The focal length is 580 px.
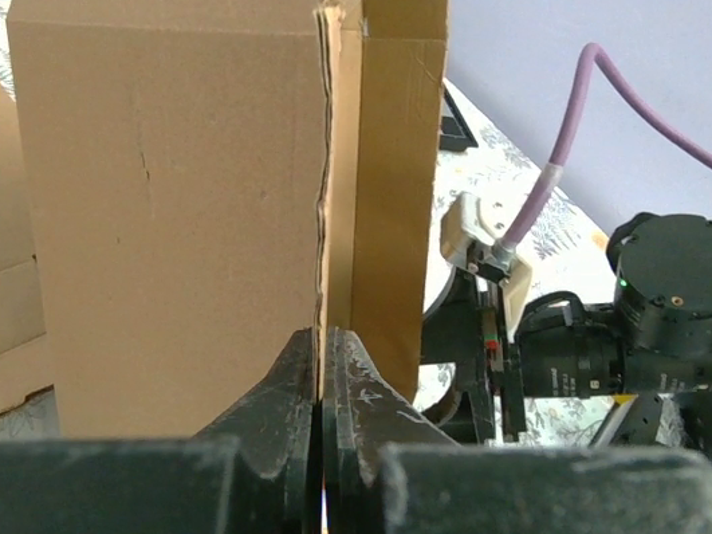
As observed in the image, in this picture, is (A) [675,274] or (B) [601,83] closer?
(A) [675,274]

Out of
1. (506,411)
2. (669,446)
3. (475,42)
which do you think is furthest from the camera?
(475,42)

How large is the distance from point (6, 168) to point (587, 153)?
2.277 ft

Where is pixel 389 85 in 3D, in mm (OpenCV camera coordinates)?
(18, -100, 319)

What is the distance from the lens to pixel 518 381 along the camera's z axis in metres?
0.333

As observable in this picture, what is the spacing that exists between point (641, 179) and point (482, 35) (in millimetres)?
294

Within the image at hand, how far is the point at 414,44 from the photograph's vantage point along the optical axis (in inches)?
12.23

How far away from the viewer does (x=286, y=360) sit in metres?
0.115

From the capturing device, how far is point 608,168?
78.7cm

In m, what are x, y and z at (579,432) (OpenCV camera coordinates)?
(0.218, 0.162, 0.566)

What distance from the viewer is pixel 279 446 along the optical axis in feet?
0.242

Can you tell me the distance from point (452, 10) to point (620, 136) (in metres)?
0.293

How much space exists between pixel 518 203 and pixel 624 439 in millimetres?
314

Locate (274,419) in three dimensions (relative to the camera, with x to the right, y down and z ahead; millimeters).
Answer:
(-12, 23, 85)

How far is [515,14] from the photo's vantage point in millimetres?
779

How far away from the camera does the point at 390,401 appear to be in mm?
94

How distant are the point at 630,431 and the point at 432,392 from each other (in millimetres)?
217

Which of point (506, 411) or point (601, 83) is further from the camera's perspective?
point (601, 83)

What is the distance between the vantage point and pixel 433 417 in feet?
1.123

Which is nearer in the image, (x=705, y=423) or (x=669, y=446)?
(x=705, y=423)

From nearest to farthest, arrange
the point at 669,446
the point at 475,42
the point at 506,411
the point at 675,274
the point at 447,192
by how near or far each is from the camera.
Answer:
the point at 675,274, the point at 506,411, the point at 669,446, the point at 447,192, the point at 475,42

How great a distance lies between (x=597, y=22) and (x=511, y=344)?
56.8 cm

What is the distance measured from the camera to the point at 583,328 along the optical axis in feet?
1.106
